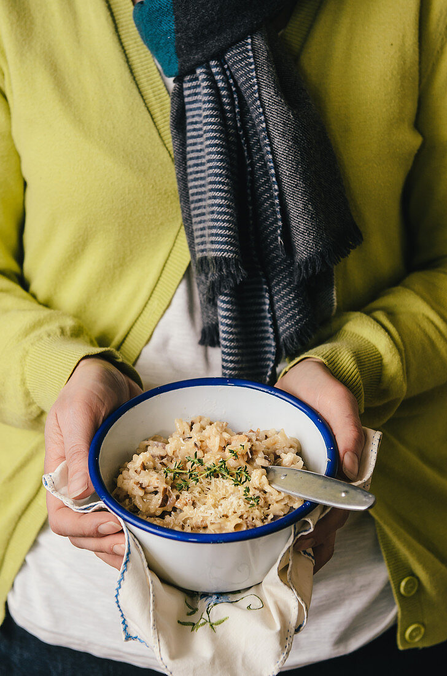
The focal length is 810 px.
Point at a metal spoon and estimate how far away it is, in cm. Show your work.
Position in the image: (318, 488)
Opposite edges: (268, 473), (374, 503)
Size in the image = sqrt((374 - 268)^2 + (503 - 473)^2) = 110 px
True size: about 6.7 cm
Distance = focal length * true size / size in the image = 810 * 6.7 / 110 = 49.3 cm
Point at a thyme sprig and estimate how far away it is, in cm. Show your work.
Position in the image: (209, 472)
Opposite edges: (163, 467), (249, 479)
Size in the image = sqrt((249 - 163)^2 + (479 - 467)^2) = 87 px
True size: about 5.8 cm
Distance = focal length * true size / size in the image = 810 * 5.8 / 87 = 54.0 cm
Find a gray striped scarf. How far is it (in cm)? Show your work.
Position in the image: (257, 205)
Opposite edges: (241, 40), (273, 378)
Size in the image = sqrt((273 - 241)^2 + (378 - 40)^2) = 340 px
True size: about 26.9 cm
Distance = focal length * true size / size in the image = 810 * 26.9 / 340 = 64.1 cm
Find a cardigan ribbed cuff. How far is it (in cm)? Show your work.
Position in the image: (62, 364)
Opposite edges: (26, 373), (120, 353)
Size in the image = sqrt((120 - 26)^2 + (373 - 353)^2) = 96 px
True size: about 7.5 cm
Distance = focal length * true size / size in the image = 810 * 7.5 / 96 = 63.3 cm
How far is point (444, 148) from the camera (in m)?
0.703
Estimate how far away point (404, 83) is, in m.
0.674
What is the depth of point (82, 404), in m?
0.561
